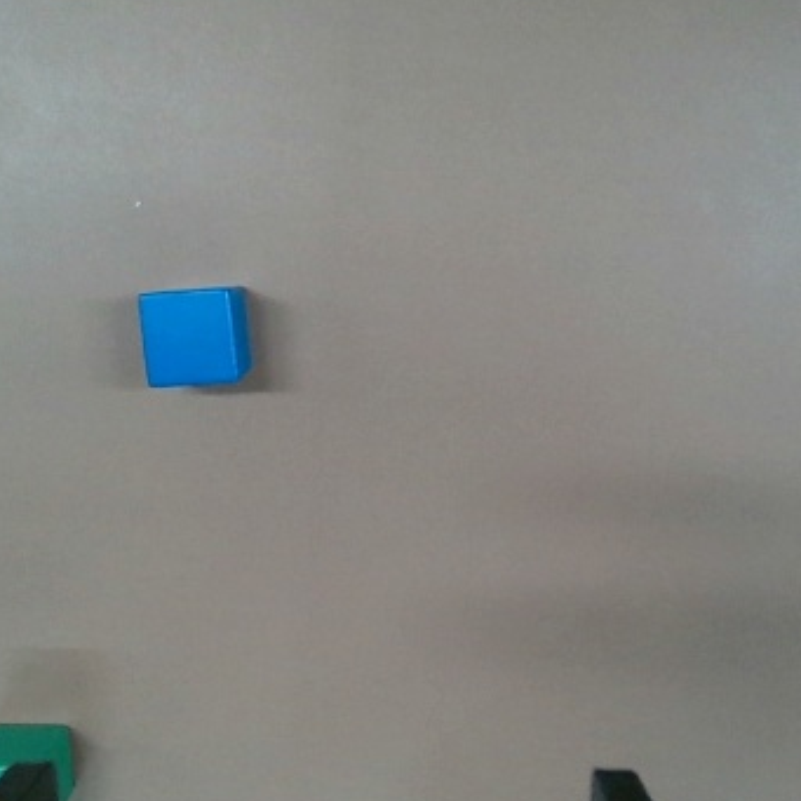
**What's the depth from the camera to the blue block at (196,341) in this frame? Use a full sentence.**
The blue block at (196,341) has a depth from the camera of 0.486 metres.

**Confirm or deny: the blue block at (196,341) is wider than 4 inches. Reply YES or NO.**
NO.

